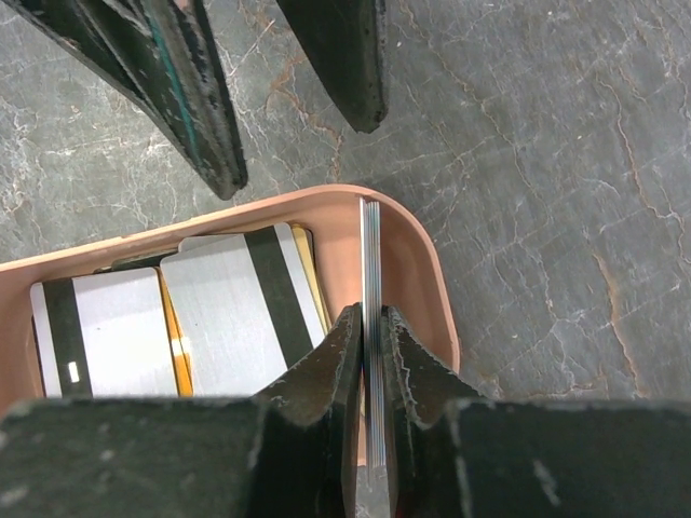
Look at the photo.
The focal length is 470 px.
Q: Checking: how far is the spot at <45, 136> from my camera right now in millimeters? Tell me briefly.
A: Looking through the camera, the spot at <45, 136> is about 217 mm away.
Q: the camera and the spot at <631, 248> less than 100 mm apart?
A: Nope.
Q: i need the depth for the spot at <500, 90>
(Unit: millimeters) Tell me briefly.
A: Measured from the camera, the spot at <500, 90> is 208 mm away.
Q: Is the spot at <86, 85> less than 100 mm away from where the picture was taken?
A: Nope.
Q: Could you estimate how far the spot at <177, 215> is from the camera in millimeters? Tell me briefly.
A: From the viewpoint of this photo, the spot at <177, 215> is 214 mm away.
